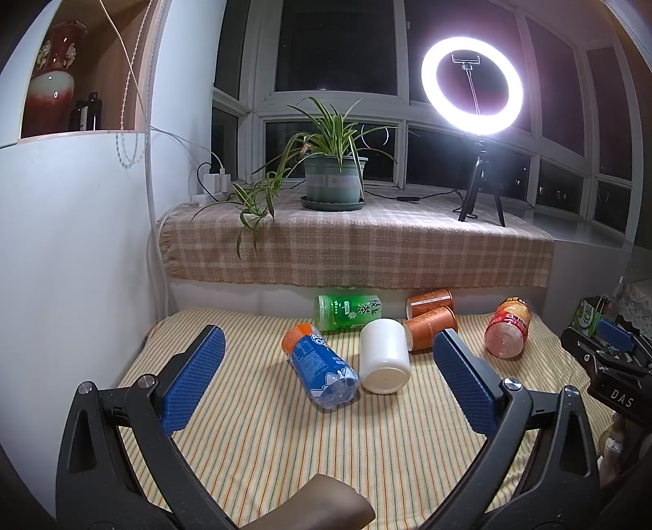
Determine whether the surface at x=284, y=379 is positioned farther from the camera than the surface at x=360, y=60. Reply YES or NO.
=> NO
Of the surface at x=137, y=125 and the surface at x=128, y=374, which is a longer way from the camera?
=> the surface at x=137, y=125
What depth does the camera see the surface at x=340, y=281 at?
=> 48.5 cm
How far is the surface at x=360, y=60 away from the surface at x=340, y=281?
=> 111.3 cm
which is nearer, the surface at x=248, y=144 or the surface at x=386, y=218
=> the surface at x=386, y=218
